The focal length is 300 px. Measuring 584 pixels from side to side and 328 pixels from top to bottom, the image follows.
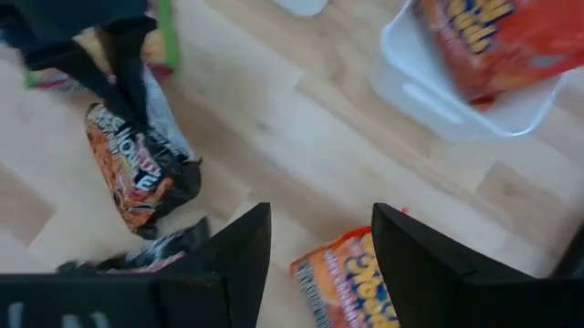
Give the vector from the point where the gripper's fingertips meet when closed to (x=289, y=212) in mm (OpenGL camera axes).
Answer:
(-16, -28, -189)

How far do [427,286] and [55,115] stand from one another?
0.379 m

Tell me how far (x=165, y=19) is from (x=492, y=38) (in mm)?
307

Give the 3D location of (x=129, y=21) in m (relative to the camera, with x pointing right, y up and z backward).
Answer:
(-0.104, 0.091, -0.184)

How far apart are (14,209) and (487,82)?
0.476 m

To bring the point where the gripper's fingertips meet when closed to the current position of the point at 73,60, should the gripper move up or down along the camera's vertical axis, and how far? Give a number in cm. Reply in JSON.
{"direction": "up", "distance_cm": 8.1}

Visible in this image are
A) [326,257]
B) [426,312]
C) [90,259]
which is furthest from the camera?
[90,259]

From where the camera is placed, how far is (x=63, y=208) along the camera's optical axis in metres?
0.297

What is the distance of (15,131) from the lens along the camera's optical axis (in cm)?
30.5

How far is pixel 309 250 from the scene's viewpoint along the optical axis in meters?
0.294

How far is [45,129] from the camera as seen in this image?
0.305m

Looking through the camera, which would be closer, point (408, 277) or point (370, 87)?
point (408, 277)

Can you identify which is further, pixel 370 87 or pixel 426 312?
pixel 370 87

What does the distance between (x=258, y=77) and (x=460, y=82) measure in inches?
8.02

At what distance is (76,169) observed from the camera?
0.988 feet

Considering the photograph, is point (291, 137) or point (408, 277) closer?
point (408, 277)

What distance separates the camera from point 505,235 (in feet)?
0.974

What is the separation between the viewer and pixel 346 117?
30.9cm

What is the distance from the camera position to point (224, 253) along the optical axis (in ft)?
0.220

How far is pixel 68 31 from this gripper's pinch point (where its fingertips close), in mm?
173

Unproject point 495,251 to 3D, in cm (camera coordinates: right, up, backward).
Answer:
(20.3, -8.5, -29.5)

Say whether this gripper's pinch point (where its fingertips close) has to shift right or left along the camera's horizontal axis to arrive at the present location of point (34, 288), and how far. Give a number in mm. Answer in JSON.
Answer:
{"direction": "left", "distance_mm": 42}

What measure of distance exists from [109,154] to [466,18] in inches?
12.98

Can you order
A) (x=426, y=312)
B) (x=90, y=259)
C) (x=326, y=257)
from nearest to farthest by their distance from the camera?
(x=426, y=312) → (x=326, y=257) → (x=90, y=259)

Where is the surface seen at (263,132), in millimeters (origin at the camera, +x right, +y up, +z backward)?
(-33, 35, -307)

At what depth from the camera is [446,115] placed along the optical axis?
252 millimetres

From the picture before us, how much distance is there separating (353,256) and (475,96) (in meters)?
0.199
